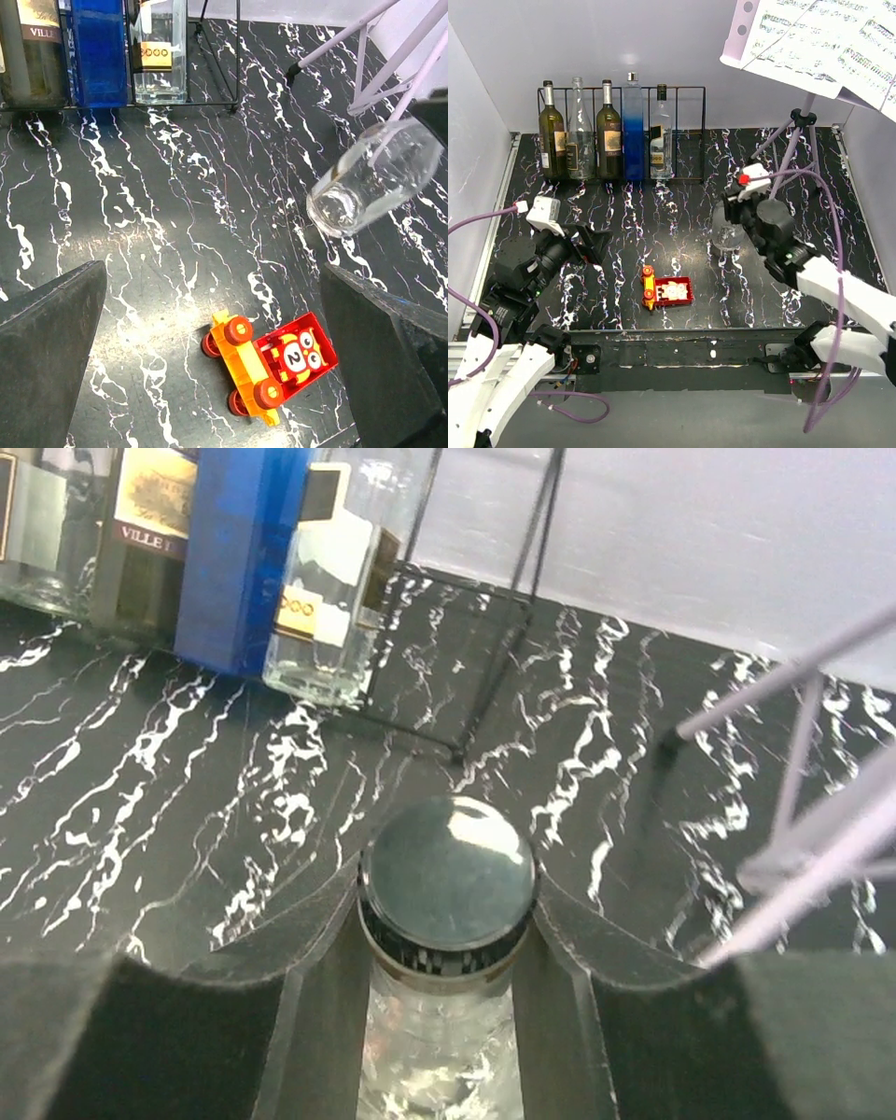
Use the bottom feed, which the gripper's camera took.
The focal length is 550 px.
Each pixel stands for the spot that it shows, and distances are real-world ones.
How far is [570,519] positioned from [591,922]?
0.506m

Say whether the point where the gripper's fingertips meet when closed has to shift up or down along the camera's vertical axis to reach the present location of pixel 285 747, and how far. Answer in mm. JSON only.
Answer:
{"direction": "up", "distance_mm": 53}

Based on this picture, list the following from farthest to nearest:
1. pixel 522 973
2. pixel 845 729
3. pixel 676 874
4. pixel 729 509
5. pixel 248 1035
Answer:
1. pixel 845 729
2. pixel 729 509
3. pixel 676 874
4. pixel 522 973
5. pixel 248 1035

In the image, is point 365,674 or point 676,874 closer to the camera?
point 676,874

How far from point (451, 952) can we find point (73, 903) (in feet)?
1.151

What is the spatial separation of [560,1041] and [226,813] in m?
0.372

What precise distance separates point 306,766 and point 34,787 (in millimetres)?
197

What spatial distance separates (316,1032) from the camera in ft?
0.239

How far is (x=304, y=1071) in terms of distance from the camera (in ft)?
0.220

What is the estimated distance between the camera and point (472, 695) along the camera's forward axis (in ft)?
1.586

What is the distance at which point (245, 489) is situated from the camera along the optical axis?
0.391 m

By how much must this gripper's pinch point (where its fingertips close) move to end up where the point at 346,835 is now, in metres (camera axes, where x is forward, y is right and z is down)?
(0.247, -0.072, 0.013)

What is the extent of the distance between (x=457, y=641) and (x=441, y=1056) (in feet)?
1.407

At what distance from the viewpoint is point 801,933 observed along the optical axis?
38.0cm

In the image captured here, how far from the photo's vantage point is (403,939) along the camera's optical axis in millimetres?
106

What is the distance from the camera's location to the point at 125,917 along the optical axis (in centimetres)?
35.1

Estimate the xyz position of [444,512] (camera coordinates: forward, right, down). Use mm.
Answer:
(542, -4, -275)

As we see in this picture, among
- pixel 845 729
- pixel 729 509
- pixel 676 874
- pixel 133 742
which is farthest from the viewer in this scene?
pixel 845 729

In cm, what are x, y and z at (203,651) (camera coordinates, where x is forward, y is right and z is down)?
(43.0, -19.3, -10.9)

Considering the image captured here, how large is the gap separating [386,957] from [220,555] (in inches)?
15.53

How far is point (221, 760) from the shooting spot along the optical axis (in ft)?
1.392

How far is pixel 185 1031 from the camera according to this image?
44 millimetres

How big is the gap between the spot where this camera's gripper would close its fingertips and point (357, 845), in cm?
25.2

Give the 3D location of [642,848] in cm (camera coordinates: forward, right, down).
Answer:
(40.9, 14.5, 4.4)

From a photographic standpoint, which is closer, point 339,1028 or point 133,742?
point 339,1028

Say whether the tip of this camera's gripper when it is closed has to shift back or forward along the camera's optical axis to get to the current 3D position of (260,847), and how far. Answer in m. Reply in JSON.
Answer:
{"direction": "forward", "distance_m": 0.237}

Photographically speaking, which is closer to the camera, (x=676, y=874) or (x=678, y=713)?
(x=676, y=874)
